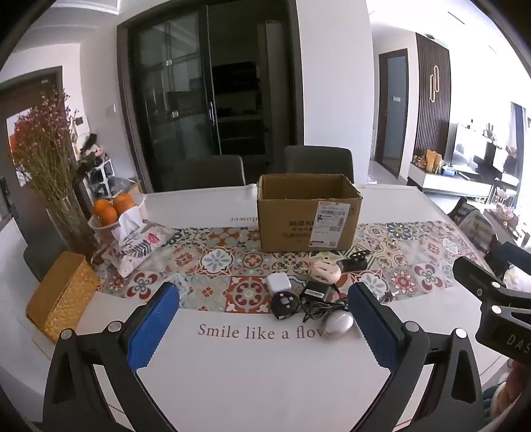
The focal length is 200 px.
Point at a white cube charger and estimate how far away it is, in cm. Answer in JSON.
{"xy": [277, 282], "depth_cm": 40.9}
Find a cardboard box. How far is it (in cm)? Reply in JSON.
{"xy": [281, 227], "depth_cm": 46.5}
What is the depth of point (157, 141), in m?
1.648
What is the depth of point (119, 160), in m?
1.614
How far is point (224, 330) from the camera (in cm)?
35.2
